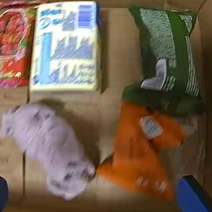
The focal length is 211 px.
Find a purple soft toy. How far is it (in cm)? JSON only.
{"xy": [51, 146], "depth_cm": 18.2}
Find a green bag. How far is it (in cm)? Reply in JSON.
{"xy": [169, 60], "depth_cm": 16.5}
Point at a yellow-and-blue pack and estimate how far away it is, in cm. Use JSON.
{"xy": [66, 49], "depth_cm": 18.4}
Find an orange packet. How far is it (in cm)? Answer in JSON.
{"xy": [141, 150], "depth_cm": 16.0}
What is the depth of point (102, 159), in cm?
21.7
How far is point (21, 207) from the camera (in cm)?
21.5
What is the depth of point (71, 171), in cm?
17.9
